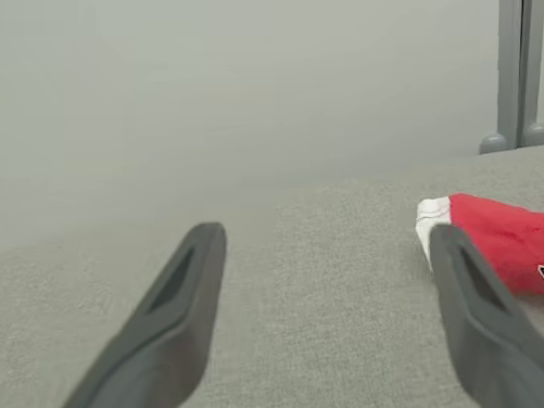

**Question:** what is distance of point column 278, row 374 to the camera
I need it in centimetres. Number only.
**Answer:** 29.2

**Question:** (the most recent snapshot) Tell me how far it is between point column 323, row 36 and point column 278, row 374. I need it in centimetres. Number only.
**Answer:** 51.0

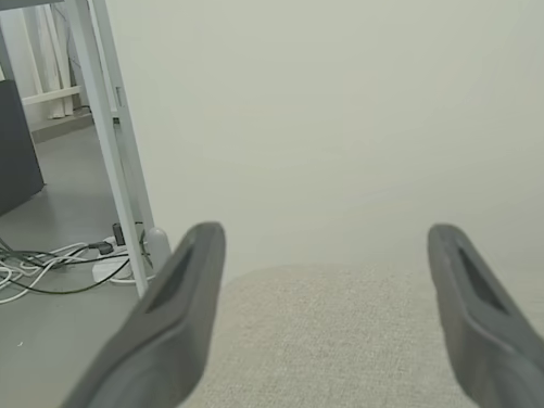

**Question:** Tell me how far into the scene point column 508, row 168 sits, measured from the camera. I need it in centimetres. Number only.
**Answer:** 69.9

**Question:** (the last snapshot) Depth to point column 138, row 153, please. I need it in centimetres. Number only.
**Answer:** 100.1

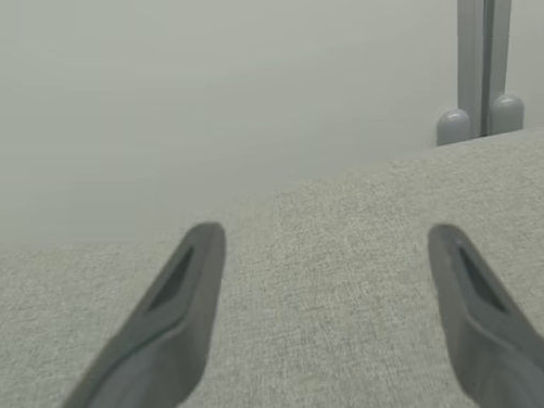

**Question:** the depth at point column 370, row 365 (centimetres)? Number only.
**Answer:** 18.7

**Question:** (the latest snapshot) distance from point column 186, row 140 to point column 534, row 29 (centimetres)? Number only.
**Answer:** 40.6

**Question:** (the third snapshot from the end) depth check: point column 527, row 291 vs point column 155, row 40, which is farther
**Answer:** point column 155, row 40

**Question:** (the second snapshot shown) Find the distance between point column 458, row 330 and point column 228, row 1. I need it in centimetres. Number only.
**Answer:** 80.2

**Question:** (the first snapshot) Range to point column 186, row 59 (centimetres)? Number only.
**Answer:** 71.9

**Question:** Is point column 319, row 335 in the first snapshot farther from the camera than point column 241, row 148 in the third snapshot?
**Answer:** No

